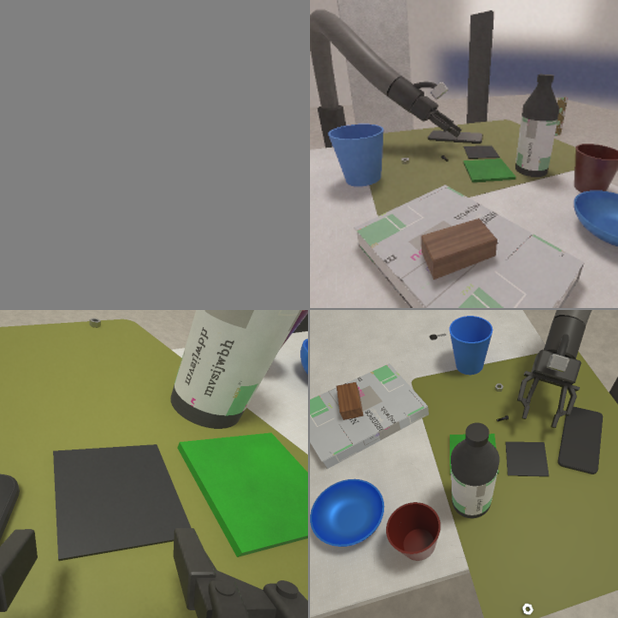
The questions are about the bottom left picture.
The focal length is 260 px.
- Which sits further from the lens, the tile located at column 114, row 500 or point column 228, row 431?
= point column 228, row 431
- Which sits further from the lens, point column 251, row 332 or point column 131, row 596?
= point column 251, row 332
- Which sits further from the lens, the nut located at column 95, row 323 or point column 223, row 495?
= nut located at column 95, row 323
- Which sits further from the lens, point column 24, row 601 or point column 151, row 448?
= point column 151, row 448
- How far is point column 33, row 569 from me, looking through this camera (cm)? Leave out the unit.
= 12.3
